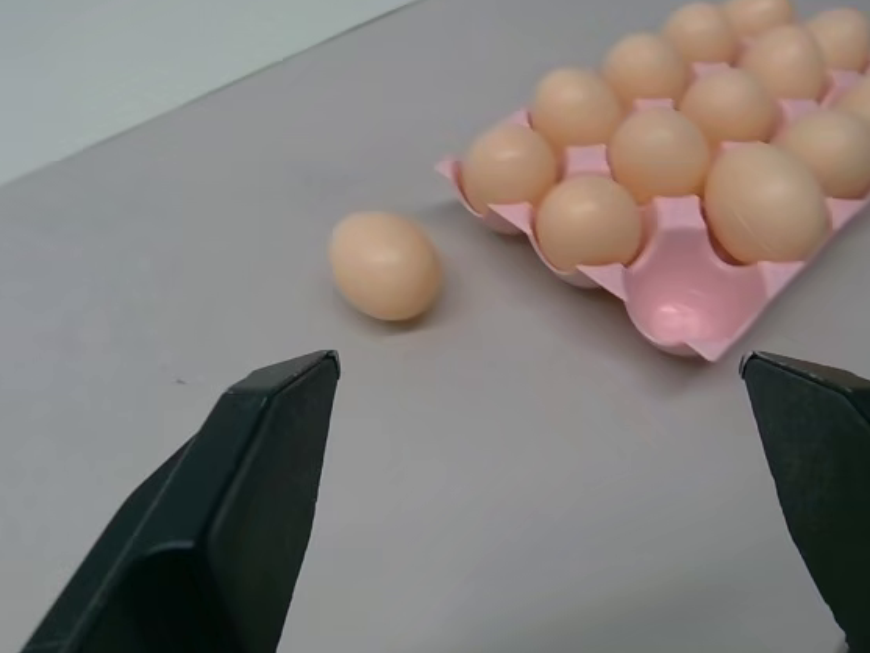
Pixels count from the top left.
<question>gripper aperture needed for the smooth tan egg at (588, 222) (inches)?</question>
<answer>Probably around 1.6 in.</answer>
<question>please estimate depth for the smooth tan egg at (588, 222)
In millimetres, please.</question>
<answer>Approximately 214 mm.</answer>
